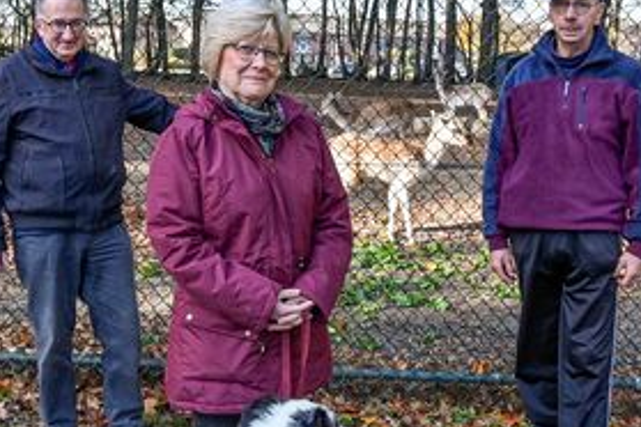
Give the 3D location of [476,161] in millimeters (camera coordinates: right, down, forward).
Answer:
(1637, -528, 10990)

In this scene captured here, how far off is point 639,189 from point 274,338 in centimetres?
169

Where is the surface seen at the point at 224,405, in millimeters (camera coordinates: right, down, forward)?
(-312, 622, 3334)

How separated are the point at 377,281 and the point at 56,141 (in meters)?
3.76

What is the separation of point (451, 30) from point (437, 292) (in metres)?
2.00

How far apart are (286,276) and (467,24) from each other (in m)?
4.18

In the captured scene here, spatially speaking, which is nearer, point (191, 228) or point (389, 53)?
point (191, 228)

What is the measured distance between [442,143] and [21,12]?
15.8 feet

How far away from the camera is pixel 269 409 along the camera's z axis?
2819 millimetres

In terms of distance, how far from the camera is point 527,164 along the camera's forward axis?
420 centimetres

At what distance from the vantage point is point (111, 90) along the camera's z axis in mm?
4736

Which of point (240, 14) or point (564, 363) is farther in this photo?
point (564, 363)

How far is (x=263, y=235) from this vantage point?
3.28 metres

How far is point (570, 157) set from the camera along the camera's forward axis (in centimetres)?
409

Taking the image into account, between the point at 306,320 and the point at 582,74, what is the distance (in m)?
1.57

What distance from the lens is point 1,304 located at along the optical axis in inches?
280

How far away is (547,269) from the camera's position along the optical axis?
4229 millimetres

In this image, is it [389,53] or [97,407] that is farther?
[389,53]

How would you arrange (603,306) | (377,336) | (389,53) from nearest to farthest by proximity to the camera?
(603,306) < (377,336) < (389,53)

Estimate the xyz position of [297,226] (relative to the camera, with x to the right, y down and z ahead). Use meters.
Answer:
(-0.07, 0.04, 3.37)

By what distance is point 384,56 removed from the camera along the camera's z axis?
9284 millimetres

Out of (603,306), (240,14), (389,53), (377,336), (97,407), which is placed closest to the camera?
(240,14)

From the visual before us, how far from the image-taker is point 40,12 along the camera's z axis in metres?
4.55
